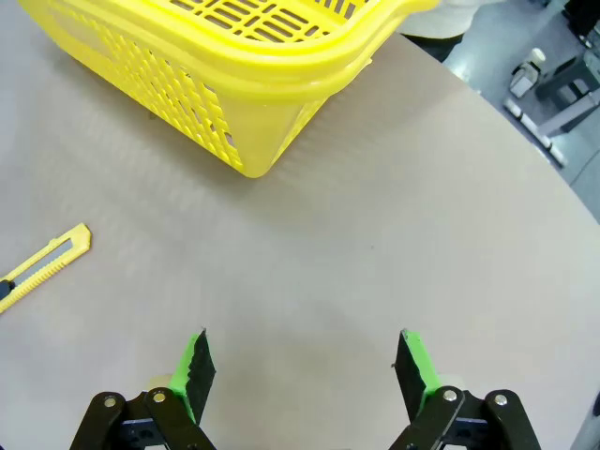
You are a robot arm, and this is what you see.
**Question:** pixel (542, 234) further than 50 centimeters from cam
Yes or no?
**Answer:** No.

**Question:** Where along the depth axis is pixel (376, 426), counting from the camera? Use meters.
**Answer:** 0.240 meters.

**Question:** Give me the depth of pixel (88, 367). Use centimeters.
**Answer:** 21.9 centimeters.

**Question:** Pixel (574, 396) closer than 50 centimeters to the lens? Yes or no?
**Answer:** Yes.

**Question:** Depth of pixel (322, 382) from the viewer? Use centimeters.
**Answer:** 24.3 centimeters.

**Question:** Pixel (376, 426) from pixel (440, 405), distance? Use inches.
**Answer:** 7.4 inches.

